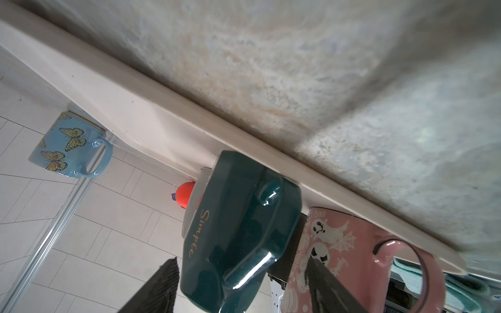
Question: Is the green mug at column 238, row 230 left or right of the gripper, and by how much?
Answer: Left: 0.1 centimeters

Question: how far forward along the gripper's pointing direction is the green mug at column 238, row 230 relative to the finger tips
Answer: 3.0 centimeters

